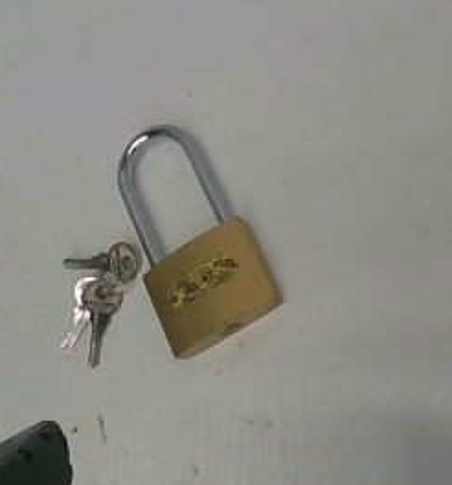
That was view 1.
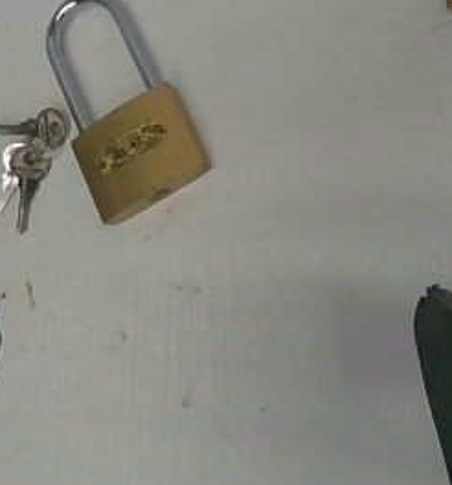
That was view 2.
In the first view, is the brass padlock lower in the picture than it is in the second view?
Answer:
yes
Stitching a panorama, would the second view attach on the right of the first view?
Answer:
yes
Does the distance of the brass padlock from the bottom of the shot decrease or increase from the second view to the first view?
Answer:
decrease
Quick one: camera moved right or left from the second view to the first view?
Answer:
left
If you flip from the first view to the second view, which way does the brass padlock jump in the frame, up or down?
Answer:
up
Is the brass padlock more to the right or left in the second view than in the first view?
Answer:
left
